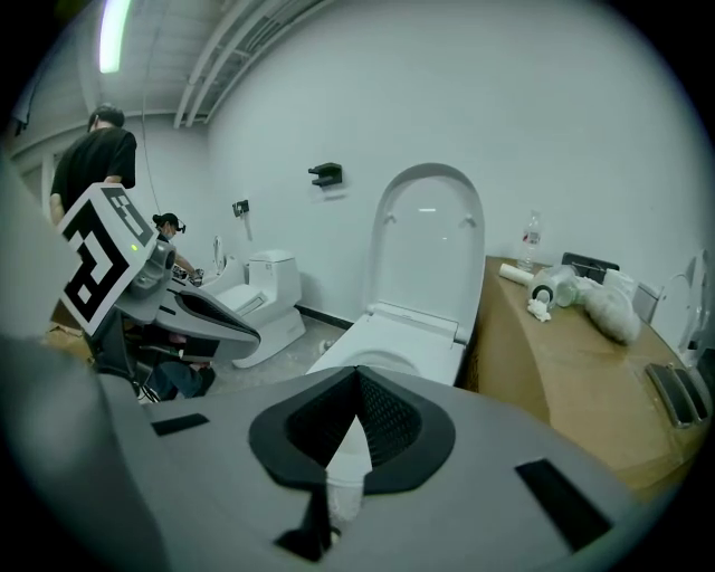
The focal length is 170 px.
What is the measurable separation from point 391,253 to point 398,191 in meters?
0.216

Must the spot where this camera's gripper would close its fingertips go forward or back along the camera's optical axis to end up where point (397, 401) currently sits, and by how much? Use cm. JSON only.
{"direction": "back", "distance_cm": 3.8}

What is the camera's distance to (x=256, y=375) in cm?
88.1

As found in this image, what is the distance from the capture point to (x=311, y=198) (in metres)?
0.983

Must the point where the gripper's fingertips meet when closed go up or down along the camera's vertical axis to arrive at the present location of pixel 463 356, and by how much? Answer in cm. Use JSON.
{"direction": "down", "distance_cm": 15.4}

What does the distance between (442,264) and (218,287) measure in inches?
72.80

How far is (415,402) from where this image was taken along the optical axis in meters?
0.063

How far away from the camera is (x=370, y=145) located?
0.690m

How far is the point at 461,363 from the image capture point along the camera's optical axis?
1.359 feet

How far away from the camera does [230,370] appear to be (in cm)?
89.2

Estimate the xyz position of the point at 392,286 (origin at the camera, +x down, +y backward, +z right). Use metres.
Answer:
(0.005, -0.609, 0.128)

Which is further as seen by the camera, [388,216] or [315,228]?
[315,228]

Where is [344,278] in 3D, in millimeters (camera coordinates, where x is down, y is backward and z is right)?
(-42, -1093, -86)

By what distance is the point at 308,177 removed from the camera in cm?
93.1

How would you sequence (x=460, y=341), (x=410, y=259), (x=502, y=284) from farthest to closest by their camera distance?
(x=410, y=259)
(x=460, y=341)
(x=502, y=284)

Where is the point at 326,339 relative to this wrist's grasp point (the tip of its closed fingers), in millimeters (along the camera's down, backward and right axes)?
(342, -1082, -220)

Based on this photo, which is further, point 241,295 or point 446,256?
point 241,295

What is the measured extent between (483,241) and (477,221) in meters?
0.064

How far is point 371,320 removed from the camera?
0.610 m

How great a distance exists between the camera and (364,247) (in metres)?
0.932

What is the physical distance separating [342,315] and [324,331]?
7.84 inches

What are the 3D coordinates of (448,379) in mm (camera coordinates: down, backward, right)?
(236, -360, 227)

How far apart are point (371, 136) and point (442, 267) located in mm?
722

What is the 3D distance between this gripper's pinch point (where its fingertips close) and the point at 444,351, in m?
0.448

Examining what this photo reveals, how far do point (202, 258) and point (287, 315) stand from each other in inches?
79.25

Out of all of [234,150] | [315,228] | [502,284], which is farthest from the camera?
[234,150]

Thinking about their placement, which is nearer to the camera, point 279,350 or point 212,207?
point 279,350
